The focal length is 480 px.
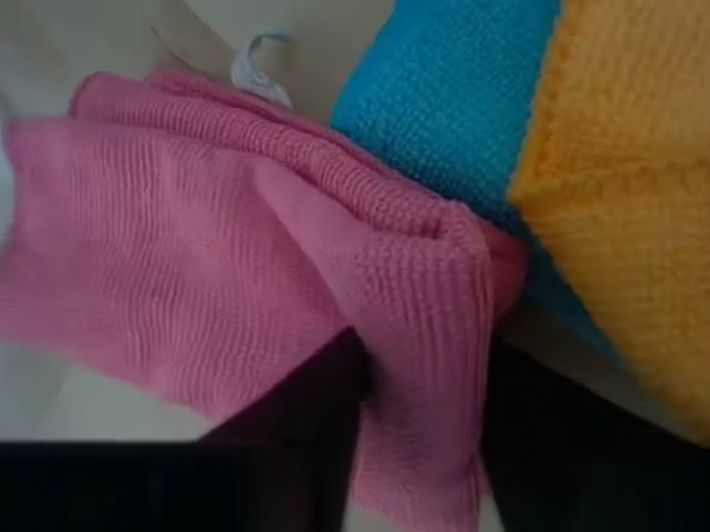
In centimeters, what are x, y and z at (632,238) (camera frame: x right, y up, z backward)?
(3.5, 0.3, -5.9)

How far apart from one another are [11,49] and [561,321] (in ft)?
0.75

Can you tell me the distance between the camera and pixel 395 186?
9.0 centimetres

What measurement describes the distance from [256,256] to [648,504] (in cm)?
8.8

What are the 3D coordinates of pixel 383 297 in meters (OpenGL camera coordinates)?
(0.005, -0.006, -0.084)

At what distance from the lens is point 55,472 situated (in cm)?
3.5

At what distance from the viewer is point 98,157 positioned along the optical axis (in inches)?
5.11

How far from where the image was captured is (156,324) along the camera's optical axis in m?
0.13

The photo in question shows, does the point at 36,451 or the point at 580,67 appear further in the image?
the point at 580,67

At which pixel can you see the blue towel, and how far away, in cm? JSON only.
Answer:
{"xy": [450, 89], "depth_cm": 9.0}

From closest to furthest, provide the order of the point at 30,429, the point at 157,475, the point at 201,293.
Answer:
1. the point at 157,475
2. the point at 201,293
3. the point at 30,429

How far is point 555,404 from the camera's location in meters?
0.07

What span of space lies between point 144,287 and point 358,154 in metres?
0.07

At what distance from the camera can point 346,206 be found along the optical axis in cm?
9.5

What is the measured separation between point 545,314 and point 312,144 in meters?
0.06

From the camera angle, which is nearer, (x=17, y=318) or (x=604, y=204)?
(x=604, y=204)

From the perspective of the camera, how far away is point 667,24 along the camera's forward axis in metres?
0.06

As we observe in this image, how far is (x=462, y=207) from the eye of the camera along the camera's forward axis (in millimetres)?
82
